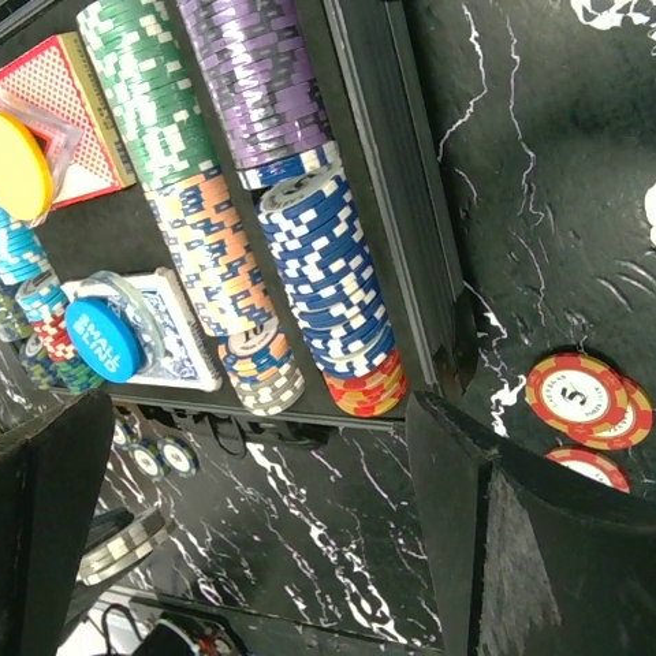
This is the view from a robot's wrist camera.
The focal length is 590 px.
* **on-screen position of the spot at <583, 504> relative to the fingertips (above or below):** Below.
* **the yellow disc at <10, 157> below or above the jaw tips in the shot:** Above.
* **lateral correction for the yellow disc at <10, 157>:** Left.
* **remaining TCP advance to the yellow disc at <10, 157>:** 6.0 inches.
